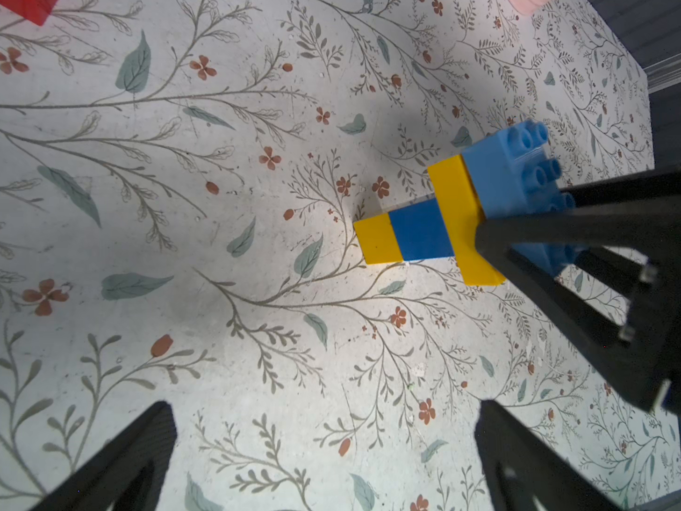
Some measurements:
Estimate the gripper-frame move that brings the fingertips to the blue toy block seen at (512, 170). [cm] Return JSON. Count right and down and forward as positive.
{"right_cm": 7.1, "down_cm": -5.6, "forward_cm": 5.4}

